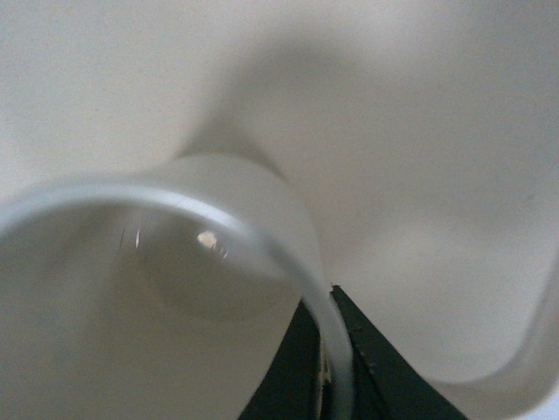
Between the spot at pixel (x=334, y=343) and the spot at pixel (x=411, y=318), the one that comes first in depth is the spot at pixel (x=334, y=343).
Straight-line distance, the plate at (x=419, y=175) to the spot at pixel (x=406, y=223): 21 millimetres.
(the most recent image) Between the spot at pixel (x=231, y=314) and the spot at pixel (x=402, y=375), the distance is 99 millimetres.
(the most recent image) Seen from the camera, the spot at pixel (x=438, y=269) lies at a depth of 153 millimetres.
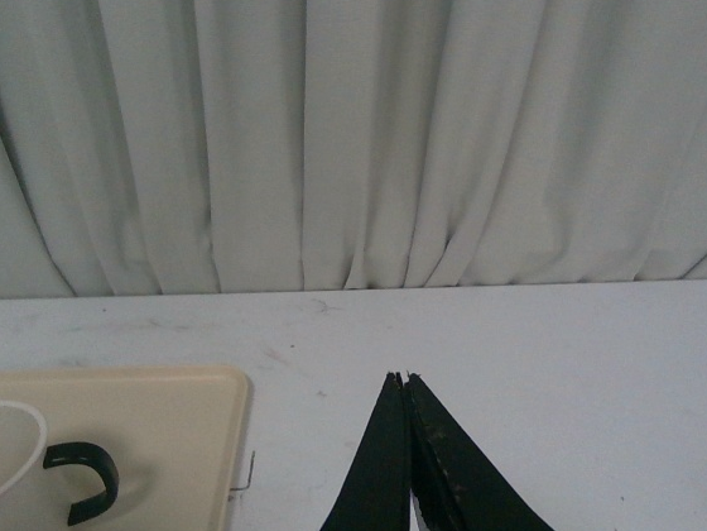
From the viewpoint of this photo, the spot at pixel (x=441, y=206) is 544 millimetres away.
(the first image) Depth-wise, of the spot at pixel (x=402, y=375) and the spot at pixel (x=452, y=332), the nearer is the spot at pixel (x=402, y=375).
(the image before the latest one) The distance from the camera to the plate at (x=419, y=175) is 146 millimetres.
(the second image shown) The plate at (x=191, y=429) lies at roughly 430 millimetres from the camera.
